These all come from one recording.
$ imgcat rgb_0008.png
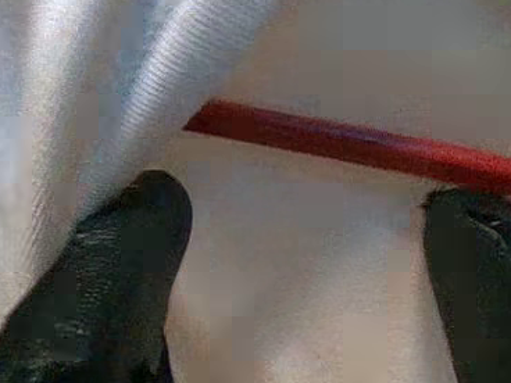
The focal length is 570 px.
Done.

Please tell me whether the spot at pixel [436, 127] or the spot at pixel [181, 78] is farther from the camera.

the spot at pixel [436, 127]

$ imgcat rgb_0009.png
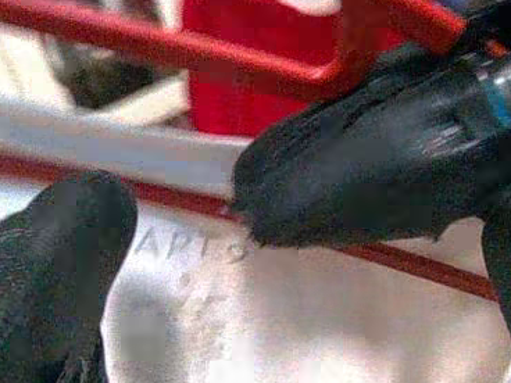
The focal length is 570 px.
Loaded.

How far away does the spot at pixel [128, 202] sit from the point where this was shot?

3.9 in

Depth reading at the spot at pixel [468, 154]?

3.5 in

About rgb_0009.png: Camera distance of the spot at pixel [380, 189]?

3.7 in

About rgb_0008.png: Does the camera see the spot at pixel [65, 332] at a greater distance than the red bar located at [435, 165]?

nope

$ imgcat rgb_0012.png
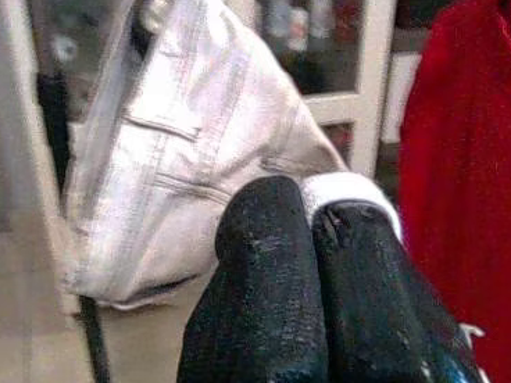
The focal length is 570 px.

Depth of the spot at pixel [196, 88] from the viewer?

16.6 in

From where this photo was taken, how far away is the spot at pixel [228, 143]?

16.2 in

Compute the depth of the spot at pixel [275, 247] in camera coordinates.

2.9 in

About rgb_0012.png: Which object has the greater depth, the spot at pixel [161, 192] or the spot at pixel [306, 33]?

the spot at pixel [306, 33]

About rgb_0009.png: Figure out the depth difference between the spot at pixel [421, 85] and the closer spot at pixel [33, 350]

1.2 in

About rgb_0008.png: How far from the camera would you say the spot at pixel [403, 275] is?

4.3 in

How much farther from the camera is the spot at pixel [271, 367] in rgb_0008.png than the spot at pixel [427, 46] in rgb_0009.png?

1.2 in

